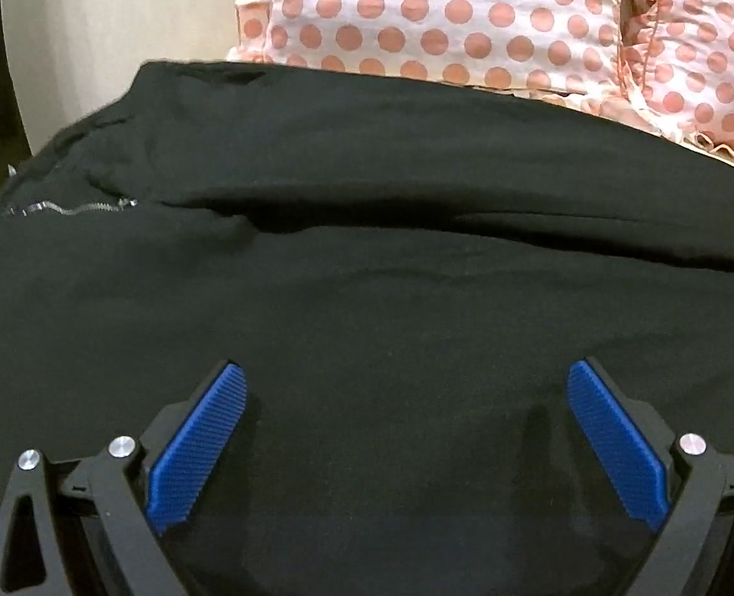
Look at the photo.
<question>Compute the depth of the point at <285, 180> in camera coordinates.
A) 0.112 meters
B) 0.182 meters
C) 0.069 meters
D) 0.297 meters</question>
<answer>B</answer>
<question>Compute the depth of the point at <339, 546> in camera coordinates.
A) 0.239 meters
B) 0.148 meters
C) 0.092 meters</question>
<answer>C</answer>
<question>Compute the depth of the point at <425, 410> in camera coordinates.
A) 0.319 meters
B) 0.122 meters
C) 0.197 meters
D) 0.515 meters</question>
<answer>B</answer>
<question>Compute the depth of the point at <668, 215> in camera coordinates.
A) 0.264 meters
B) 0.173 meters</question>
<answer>B</answer>
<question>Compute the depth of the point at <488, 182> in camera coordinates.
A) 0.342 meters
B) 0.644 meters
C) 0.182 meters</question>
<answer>C</answer>
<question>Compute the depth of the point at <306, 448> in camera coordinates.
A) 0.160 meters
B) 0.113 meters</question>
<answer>B</answer>
